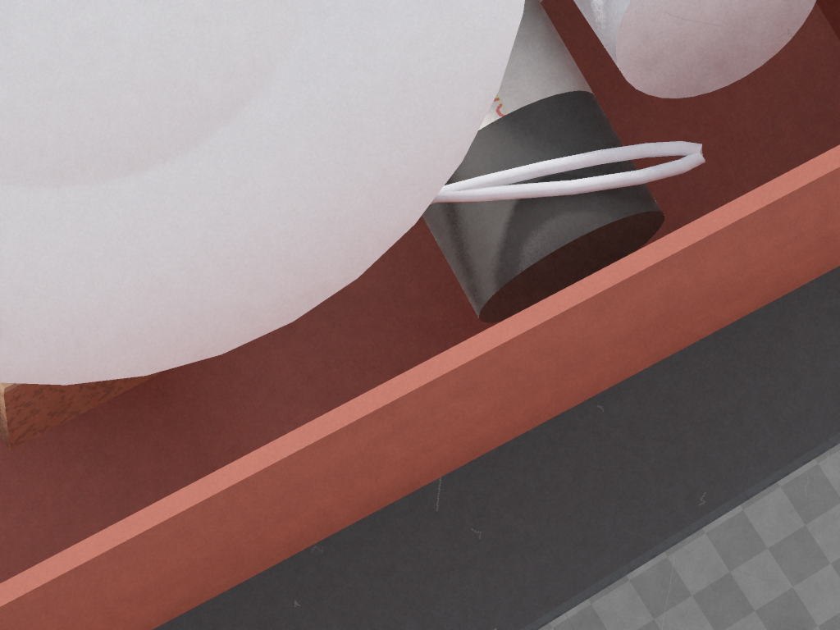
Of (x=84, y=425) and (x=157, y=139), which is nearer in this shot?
(x=157, y=139)

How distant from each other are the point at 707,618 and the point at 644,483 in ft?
2.784

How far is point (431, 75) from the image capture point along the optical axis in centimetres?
52.4

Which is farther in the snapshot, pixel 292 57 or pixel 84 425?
pixel 84 425

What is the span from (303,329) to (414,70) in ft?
0.477

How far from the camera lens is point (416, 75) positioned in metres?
0.524

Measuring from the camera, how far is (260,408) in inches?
25.30

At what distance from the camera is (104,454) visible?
25.18 inches

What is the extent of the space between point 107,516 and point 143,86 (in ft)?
0.542

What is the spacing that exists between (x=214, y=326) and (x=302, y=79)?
2.74 inches

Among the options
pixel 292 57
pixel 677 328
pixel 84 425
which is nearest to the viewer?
pixel 292 57

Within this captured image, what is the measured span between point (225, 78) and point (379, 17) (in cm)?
4.3

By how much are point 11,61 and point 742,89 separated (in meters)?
0.254

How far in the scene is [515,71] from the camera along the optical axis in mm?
567

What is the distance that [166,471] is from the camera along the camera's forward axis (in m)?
0.638

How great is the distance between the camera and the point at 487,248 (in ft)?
1.847

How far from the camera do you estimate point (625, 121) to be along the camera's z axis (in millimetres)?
663

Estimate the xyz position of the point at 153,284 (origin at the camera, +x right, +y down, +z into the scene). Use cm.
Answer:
(-7.0, -0.8, 54.0)

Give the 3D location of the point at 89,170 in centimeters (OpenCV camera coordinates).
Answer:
(-8.6, -3.8, 53.3)

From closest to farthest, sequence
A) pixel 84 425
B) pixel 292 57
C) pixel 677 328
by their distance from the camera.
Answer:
pixel 292 57 < pixel 677 328 < pixel 84 425

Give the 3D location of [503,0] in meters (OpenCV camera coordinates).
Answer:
(0.021, -0.079, 0.515)

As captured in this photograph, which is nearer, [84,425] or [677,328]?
[677,328]

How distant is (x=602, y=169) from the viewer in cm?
56.4
